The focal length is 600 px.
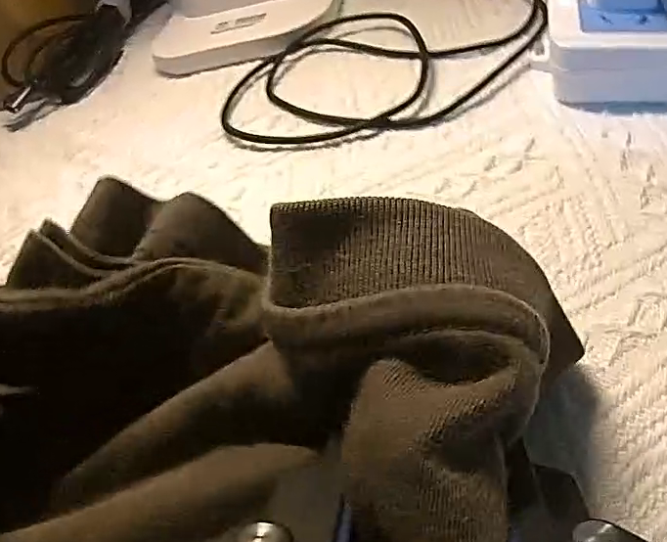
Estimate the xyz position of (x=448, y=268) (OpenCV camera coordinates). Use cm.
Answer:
(1.8, 0.0, 9.5)

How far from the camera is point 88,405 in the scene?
141 mm

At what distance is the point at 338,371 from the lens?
0.096 meters

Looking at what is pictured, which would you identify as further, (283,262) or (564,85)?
(564,85)

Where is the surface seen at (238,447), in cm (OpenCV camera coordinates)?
(-2.1, 3.8, 12.6)

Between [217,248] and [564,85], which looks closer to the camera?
[217,248]

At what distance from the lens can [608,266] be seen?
0.153 metres

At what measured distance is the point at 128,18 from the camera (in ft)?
1.149

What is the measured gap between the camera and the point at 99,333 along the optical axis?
5.31 inches

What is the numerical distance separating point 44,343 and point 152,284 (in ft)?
0.099

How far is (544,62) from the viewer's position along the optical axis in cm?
21.7

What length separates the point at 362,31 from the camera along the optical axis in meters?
0.272

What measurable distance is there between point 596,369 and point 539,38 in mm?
158

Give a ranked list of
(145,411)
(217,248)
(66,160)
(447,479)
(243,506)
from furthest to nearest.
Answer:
(66,160) → (217,248) → (145,411) → (243,506) → (447,479)

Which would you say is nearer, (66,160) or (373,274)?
(373,274)

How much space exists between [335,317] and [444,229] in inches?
0.89

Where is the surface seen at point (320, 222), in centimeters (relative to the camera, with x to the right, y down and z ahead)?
(-0.2, -0.8, 9.7)

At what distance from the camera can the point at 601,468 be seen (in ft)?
0.389

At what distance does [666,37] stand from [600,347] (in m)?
0.116

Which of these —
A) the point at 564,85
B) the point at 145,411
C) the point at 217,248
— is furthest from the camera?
the point at 564,85

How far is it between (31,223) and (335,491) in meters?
0.216

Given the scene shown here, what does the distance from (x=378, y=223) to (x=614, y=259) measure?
0.295 ft

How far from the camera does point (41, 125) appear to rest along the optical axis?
309mm
